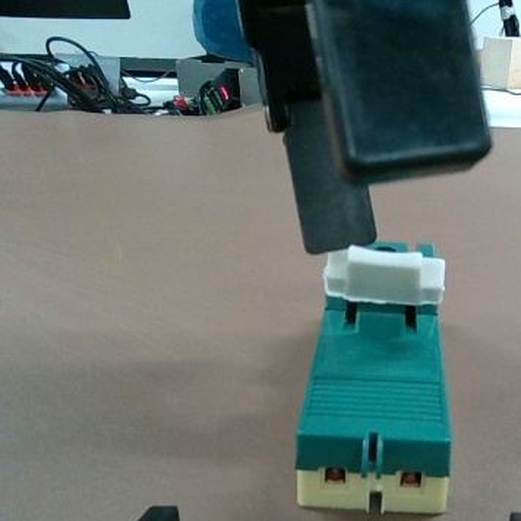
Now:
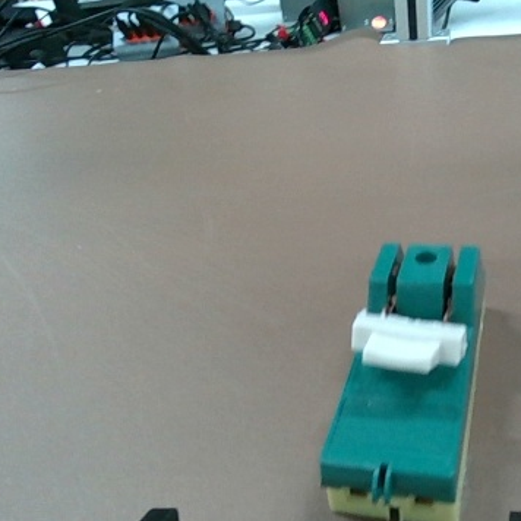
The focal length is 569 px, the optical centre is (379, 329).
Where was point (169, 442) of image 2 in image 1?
[85, 448]
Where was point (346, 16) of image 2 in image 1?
[246, 96]
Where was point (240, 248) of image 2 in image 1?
[156, 268]
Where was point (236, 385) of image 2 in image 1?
[165, 390]
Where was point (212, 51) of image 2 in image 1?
[106, 111]
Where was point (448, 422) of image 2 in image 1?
[436, 389]
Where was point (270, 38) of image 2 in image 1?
[168, 106]
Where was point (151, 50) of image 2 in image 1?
[35, 103]
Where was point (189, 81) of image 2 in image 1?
[81, 131]
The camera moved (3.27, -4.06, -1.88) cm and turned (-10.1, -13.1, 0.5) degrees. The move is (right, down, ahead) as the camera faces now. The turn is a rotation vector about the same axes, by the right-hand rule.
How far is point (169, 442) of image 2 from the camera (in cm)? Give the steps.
In image 1: (85, 448)
Lens distortion: small
Without the rotation = (85, 448) rotated by (10.1, 13.1, -0.5) degrees = (239, 342)
Shift in y = 342 - 442 = -100 px
Pixels from centre = 342 - 329 = 13 px
Depth = (focal length * move down - pixels from centre * move ahead) / shift = (569 * (-4.06) - 13 * (-1.88)) / (-100) = (-2310.14 - (-24.44)) / (-100) = -2285.7 / (-100) = 22.9 cm
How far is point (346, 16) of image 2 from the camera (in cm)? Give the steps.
In image 1: (246, 96)
Lens distortion: small
Without the rotation = (246, 96) rotated by (10.1, 13.1, -0.5) degrees = (370, -22)
Shift in y = -22 - 16 = -38 px
Pixels from centre = -22 - 329 = -351 px
Depth = (focal length * move down - pixels from centre * move ahead) / shift = (569 * (-4.06) - (-351) * (-1.88)) / (-38) = (-2310.14 - 659.88) / (-38) = -2970.02 / (-38) = 78.2 cm
